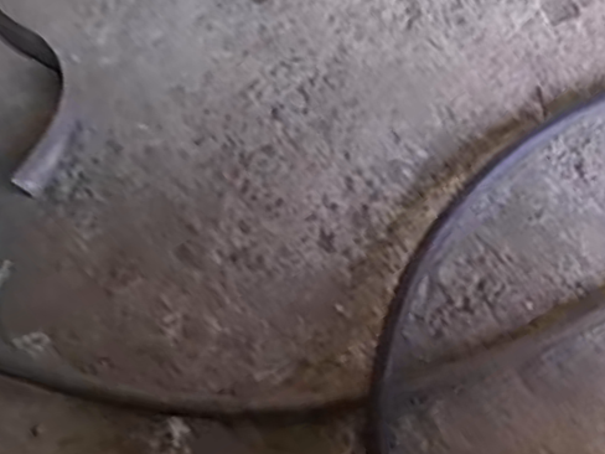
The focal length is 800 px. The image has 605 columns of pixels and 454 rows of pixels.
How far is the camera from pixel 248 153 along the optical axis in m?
0.666

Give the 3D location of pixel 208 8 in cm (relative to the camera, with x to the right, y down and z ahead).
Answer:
(-8.2, -19.6, 74.0)

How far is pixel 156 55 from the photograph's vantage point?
0.725m

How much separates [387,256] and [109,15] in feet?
1.131

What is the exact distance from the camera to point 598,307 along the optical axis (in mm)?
565

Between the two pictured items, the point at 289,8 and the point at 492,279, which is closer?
the point at 492,279

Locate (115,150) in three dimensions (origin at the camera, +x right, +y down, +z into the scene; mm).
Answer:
(-152, -62, 687)

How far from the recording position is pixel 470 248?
0.601 m

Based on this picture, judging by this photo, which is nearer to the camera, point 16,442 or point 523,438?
point 523,438

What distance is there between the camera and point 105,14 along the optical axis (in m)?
0.748

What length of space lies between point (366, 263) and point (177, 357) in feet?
0.508

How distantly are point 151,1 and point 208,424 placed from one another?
0.393m

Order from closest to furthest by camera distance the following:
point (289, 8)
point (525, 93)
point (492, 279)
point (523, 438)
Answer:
point (523, 438), point (492, 279), point (525, 93), point (289, 8)

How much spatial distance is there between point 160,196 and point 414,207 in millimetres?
204

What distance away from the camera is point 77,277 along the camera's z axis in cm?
63.0

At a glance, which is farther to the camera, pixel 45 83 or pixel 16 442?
pixel 45 83

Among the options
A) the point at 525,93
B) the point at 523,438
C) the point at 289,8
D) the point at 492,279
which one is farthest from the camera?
the point at 289,8

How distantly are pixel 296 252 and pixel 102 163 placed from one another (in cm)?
18.5

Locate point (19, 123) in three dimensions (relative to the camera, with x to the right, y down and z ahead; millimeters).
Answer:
(-233, -85, 702)

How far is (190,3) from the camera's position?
2.448 feet

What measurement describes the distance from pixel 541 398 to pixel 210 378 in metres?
0.236

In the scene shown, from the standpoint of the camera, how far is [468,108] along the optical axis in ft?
2.155

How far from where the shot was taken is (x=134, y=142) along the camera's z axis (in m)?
0.689
